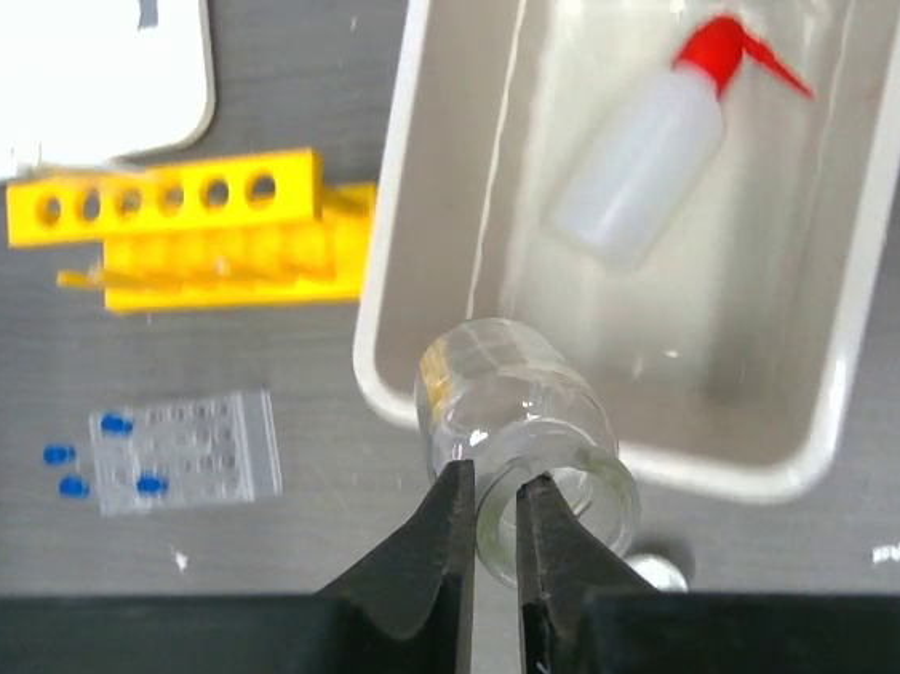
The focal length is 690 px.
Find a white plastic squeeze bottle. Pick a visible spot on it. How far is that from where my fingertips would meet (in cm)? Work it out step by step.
Where the fingertips would meet: pixel (494, 476), depth: about 14.9 cm
White plastic squeeze bottle: pixel (654, 144), depth: about 37.3 cm
Forward = object depth - fingertip depth = 37.3 - 14.9 = 22.4 cm
Right of the fingertips: about 8.2 cm
Down from the fingertips: about -15.2 cm
Straight-line distance = sqrt(forward^2 + right^2 + down^2) = sqrt(22.4^2 + 8.2^2 + (-15.2)^2) = 28.3 cm
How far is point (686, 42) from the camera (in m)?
0.38
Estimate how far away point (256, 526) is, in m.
0.51
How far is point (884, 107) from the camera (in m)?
0.26
